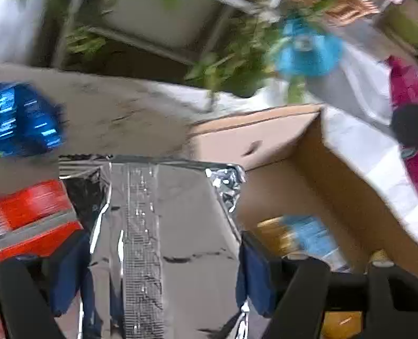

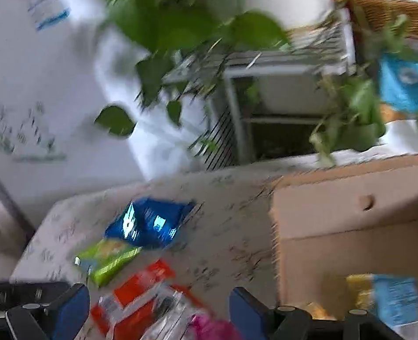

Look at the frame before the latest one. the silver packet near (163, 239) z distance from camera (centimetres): 12.4
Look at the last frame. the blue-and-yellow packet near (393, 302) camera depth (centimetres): 22.0
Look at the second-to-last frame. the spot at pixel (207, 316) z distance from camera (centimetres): 11.4
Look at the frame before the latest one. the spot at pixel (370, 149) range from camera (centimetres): 65.9
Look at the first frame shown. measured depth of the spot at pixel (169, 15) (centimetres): 64.1
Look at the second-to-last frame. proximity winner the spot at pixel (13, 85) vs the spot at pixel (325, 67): spot at pixel (13, 85)
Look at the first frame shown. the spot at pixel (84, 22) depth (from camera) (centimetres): 62.9
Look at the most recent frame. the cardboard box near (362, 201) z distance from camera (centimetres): 29.6
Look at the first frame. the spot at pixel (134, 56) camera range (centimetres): 84.7
